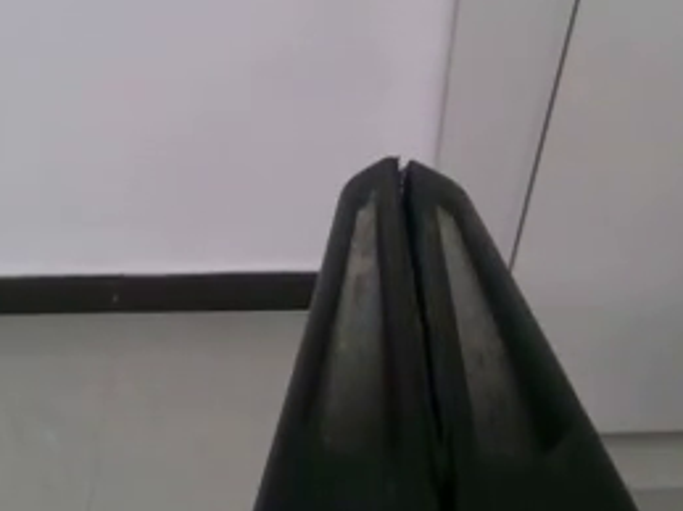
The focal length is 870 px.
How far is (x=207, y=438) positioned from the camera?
0.916 metres

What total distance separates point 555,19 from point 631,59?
0.048 m

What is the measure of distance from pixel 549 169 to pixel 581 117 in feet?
0.139

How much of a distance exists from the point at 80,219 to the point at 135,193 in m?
0.073

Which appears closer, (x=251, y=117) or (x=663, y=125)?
(x=663, y=125)

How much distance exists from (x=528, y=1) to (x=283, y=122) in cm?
35.0

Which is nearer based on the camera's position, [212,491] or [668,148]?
[668,148]

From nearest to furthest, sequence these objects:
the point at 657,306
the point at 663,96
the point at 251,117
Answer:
the point at 663,96
the point at 657,306
the point at 251,117

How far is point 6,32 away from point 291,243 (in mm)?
369

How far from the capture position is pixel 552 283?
0.623 m

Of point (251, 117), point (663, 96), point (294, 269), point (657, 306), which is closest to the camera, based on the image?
point (663, 96)

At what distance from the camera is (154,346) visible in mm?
980

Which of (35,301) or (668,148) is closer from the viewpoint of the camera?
(668,148)

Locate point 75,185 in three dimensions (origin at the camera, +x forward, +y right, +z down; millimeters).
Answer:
(866, -276, -72)

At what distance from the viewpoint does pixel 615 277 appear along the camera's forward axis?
626 millimetres

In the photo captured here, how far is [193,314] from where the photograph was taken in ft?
3.302

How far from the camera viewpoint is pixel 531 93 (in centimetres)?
52.8

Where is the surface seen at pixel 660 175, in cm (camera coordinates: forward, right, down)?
(54.9, 20.3, -5.2)

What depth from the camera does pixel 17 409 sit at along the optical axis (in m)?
0.924

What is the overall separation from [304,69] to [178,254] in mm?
280

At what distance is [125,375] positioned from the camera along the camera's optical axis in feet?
3.132

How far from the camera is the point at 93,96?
787 mm

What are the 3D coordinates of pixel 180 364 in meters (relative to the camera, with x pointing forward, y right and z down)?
(0.968, -0.187, 0.123)
